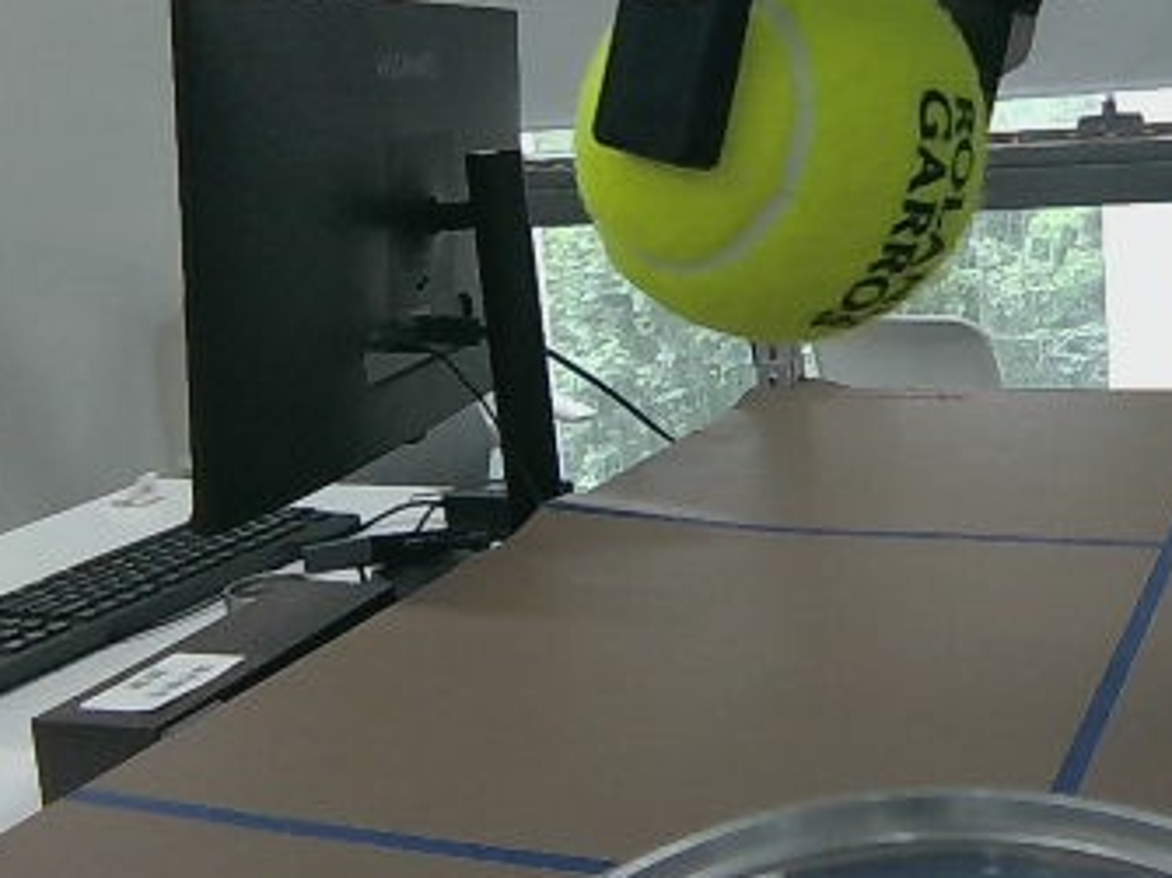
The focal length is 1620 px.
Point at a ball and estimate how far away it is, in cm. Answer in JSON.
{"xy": [834, 208], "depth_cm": 26.4}
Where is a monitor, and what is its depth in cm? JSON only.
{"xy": [351, 190], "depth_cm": 107.6}
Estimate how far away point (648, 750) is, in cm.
67.9
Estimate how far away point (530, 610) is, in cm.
86.2
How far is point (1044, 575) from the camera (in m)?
0.87
